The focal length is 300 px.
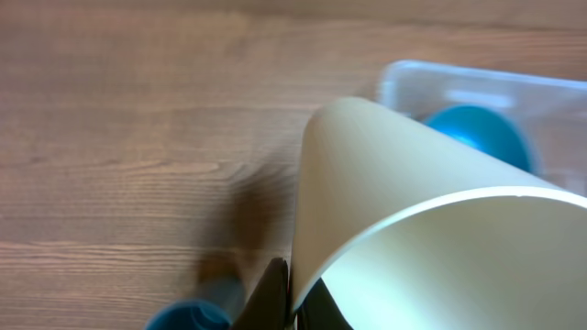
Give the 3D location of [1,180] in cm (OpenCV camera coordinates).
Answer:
(-42.6, 2.0, 42.8)

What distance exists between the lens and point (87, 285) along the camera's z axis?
0.415m

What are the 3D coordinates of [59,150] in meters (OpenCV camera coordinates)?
(-0.351, -0.023, 0.439)

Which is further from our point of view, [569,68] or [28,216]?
[569,68]

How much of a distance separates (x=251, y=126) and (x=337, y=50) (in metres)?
0.188

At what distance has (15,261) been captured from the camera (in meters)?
0.414

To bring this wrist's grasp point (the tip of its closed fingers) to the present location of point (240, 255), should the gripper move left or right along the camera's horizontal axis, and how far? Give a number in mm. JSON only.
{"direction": "left", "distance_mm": 78}

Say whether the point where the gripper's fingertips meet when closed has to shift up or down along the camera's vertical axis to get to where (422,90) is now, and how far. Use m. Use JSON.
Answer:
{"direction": "up", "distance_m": 0.131}

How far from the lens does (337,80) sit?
48.0 cm

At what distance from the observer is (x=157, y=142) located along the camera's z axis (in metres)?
0.449

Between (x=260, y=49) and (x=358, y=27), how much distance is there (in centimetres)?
16.7

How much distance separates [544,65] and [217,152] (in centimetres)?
57.0

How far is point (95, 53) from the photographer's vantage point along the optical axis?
463mm

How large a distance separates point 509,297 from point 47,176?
550mm

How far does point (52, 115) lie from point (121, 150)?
0.119 metres

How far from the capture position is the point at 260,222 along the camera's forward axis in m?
0.442

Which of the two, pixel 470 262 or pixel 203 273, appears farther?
pixel 203 273

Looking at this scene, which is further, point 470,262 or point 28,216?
point 28,216

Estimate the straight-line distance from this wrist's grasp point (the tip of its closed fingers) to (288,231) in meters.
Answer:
0.353

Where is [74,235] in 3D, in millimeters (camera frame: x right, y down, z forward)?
(-316, 99, 423)

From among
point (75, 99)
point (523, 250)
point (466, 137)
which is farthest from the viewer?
point (75, 99)

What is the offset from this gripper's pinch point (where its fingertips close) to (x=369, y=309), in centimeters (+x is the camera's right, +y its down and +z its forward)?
(3.4, 3.1, 3.8)

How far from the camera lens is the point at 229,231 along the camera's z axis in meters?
0.437

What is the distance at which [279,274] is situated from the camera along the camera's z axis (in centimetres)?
8.0

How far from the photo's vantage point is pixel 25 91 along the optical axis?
448 millimetres

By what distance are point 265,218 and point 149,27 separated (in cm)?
35.8

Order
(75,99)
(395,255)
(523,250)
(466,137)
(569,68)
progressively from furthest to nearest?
(569,68), (75,99), (466,137), (395,255), (523,250)
